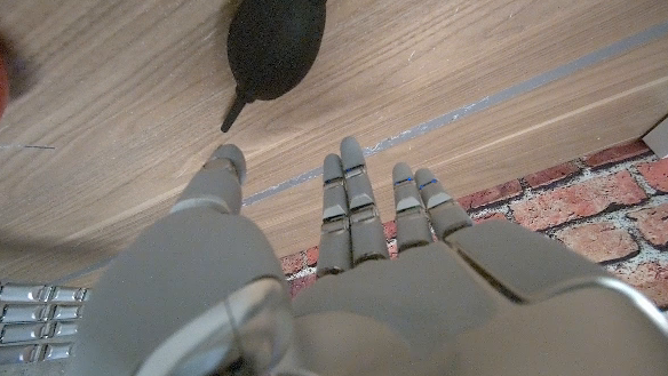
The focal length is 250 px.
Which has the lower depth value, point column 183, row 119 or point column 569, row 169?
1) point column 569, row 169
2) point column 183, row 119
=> 2)
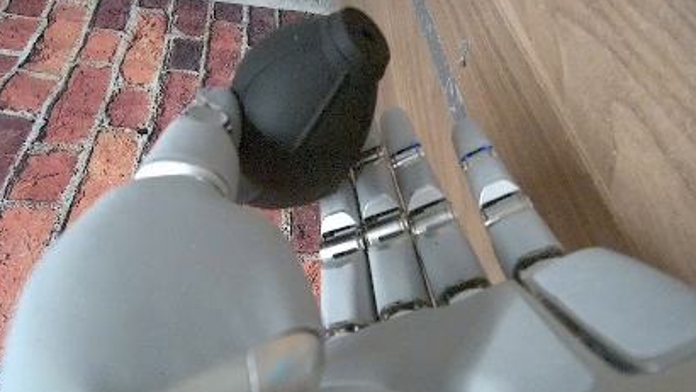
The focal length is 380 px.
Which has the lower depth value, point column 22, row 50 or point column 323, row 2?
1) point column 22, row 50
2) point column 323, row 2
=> 1)
